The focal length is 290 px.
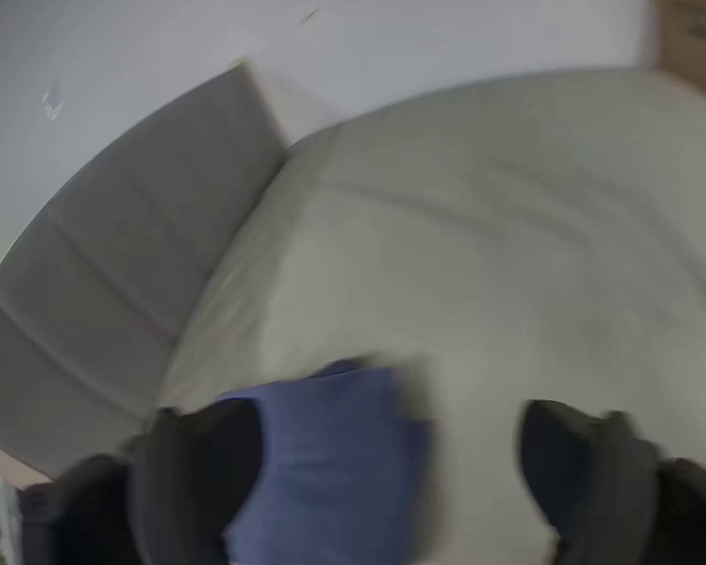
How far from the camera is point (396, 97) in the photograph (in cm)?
85.5

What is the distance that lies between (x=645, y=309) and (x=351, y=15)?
1.029m

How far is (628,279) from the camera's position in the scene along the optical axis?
8.72 inches

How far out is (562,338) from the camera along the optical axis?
22.8 cm

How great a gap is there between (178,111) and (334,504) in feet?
2.570

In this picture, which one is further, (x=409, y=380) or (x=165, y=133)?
(x=165, y=133)

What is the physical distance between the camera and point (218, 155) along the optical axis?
0.674 meters

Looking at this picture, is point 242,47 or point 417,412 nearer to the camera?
point 417,412

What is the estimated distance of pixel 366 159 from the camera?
0.622 metres

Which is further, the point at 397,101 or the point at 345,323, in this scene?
the point at 397,101

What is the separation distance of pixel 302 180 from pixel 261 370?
48.4 cm

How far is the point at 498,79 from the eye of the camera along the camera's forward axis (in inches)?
28.94

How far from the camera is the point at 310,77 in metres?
0.829

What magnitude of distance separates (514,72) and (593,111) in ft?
1.285

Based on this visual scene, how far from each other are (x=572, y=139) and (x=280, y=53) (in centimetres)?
91.6

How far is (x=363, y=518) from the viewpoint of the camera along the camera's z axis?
17.1 centimetres

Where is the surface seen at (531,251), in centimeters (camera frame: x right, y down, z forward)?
(21.2, -3.5, 30.2)

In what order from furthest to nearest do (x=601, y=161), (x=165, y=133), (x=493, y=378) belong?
(x=165, y=133), (x=601, y=161), (x=493, y=378)

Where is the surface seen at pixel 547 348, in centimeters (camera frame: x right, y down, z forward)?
(18.2, 6.5, 23.0)

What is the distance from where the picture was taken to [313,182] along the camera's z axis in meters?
0.646

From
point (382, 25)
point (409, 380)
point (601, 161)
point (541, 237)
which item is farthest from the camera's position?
point (382, 25)

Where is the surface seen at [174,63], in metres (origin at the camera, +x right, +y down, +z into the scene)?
(-0.717, -0.803, 0.767)

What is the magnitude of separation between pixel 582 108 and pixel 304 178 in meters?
0.724
